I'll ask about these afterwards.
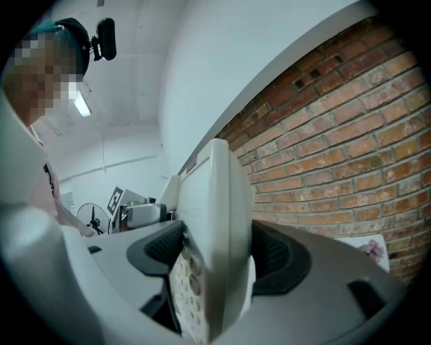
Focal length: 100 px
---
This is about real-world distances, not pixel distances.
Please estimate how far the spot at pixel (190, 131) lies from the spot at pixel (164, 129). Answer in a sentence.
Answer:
The estimated distance from the spot at pixel (164, 129) to the spot at pixel (190, 131) is 131 cm.
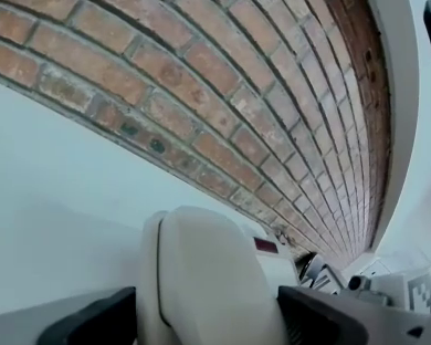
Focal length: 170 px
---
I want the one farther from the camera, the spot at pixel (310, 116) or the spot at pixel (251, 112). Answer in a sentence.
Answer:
Of the pair the spot at pixel (310, 116) and the spot at pixel (251, 112), the one farther out is the spot at pixel (310, 116).
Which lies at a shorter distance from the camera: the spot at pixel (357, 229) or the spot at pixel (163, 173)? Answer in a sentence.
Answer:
In this photo, of the spot at pixel (357, 229) and the spot at pixel (163, 173), the one closer to the camera is the spot at pixel (163, 173).
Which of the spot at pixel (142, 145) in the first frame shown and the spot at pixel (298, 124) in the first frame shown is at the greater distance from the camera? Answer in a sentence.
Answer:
Out of the spot at pixel (142, 145) in the first frame shown and the spot at pixel (298, 124) in the first frame shown, the one further from the camera is the spot at pixel (142, 145) in the first frame shown.
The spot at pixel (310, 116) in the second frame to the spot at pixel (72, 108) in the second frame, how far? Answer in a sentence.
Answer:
The straight-line distance between the spot at pixel (310, 116) in the second frame and the spot at pixel (72, 108) in the second frame is 50 cm.
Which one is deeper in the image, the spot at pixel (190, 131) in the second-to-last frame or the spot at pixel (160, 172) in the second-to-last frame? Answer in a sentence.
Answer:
Comparing the spot at pixel (190, 131) in the second-to-last frame and the spot at pixel (160, 172) in the second-to-last frame, the more distant object is the spot at pixel (160, 172) in the second-to-last frame.
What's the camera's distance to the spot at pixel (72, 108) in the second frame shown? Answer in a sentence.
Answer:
As far as I can tell, the spot at pixel (72, 108) in the second frame shown is 23 cm from the camera.
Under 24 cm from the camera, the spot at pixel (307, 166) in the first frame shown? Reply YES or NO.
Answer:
NO
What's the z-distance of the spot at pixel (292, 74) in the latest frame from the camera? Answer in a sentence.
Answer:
The spot at pixel (292, 74) in the latest frame sits 33 cm from the camera.
